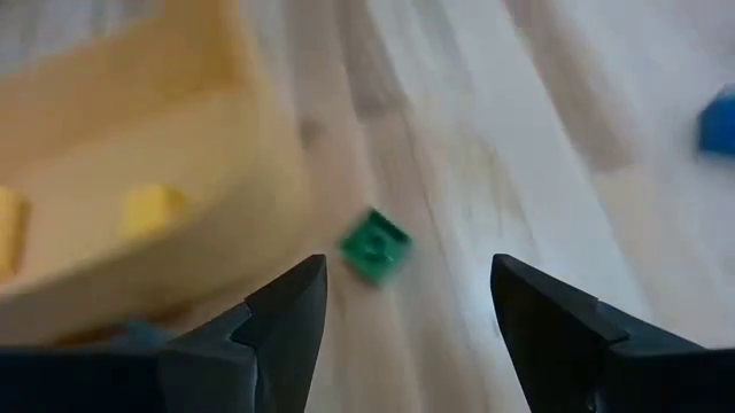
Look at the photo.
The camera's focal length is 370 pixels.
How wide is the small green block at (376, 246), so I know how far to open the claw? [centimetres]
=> 3.4
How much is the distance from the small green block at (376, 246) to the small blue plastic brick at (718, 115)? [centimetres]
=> 22.8
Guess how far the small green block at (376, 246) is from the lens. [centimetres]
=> 22.4
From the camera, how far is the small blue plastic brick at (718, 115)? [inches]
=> 9.0
